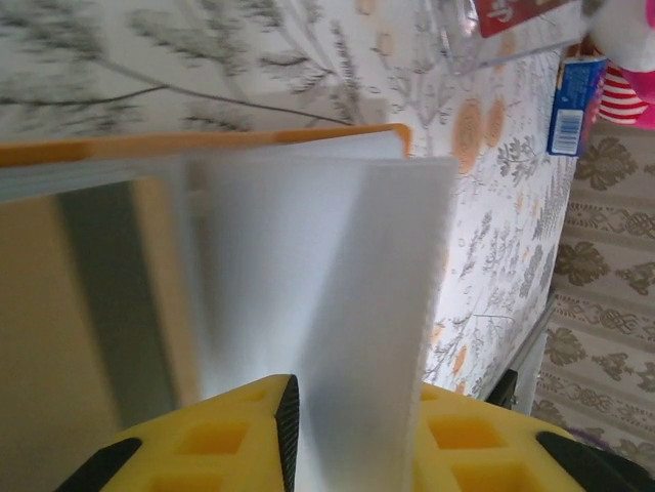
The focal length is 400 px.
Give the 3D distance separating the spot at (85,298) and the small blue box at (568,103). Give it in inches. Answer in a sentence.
In the real scene, the spot at (85,298) and the small blue box at (568,103) are separated by 14.4 in, point to point.

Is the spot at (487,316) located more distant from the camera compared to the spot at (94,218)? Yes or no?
yes

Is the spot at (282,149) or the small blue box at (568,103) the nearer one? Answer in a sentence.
When the spot at (282,149) and the small blue box at (568,103) are compared by distance to the camera, the closer is the spot at (282,149).

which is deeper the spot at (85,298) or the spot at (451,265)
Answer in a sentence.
Between the spot at (451,265) and the spot at (85,298), the one that lies farther from the camera is the spot at (451,265).

